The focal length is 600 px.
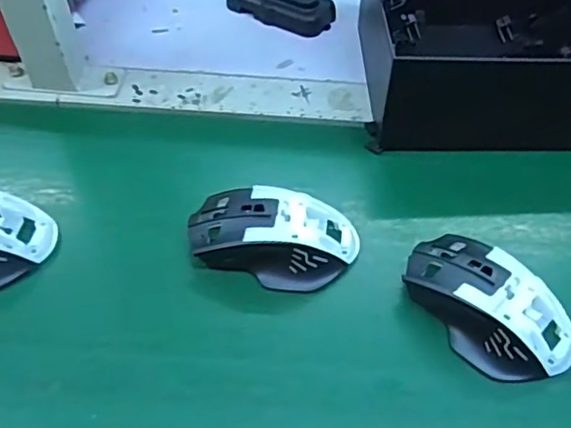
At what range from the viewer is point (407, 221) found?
433 millimetres

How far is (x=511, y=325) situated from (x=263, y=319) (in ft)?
0.498

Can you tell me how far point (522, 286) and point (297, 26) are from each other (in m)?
0.342

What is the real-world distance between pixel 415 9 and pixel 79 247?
15.22 inches

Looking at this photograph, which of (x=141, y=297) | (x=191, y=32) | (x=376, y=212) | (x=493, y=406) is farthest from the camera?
(x=191, y=32)

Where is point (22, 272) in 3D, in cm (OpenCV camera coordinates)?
(-17.5, 3.9, 40.3)

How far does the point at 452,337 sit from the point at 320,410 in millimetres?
98

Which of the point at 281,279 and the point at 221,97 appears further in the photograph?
the point at 221,97

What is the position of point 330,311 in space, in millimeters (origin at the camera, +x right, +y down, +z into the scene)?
(29, 63, 386)

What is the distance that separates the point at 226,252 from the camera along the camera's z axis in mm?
393

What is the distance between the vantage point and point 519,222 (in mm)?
434

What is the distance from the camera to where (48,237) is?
418mm

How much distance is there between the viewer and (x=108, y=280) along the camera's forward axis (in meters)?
0.402

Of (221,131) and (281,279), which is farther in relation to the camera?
(221,131)

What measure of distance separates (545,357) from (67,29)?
0.431 m

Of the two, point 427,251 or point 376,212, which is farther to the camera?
point 376,212

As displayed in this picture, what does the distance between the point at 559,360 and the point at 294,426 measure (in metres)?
0.168

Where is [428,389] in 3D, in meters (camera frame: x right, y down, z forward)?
(0.085, 0.104, 0.348)

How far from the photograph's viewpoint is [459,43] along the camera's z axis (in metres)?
0.579

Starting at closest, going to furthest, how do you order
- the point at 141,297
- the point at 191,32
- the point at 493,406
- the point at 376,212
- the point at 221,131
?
the point at 493,406 → the point at 141,297 → the point at 376,212 → the point at 221,131 → the point at 191,32

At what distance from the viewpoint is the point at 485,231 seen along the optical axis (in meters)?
0.428

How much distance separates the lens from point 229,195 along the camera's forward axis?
427 mm

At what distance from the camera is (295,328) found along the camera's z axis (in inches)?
14.85
